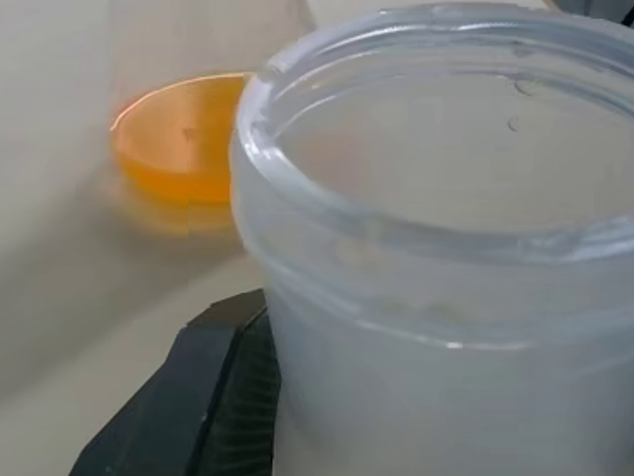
Prompt: So how far is the surface at (595, 62) from the surface at (211, 410)? A rough figure will do.
Response: 63 mm

Prompt: what is the distance from camera to the surface at (480, 28) minus the distance to the surface at (211, 410)
A rough figure will do.
Response: 25 mm

Prompt: How far from the camera would you say the surface at (410, 357) is? A rough figure will do.
Response: 62 mm

Prompt: Could you work out the distance between the surface at (410, 357) and the surface at (346, 357)? A rough figure will do.
Response: 7 mm

Prompt: Give the depth of the surface at (595, 62) relative to the camera. A rough figure will do.
Response: 82 mm

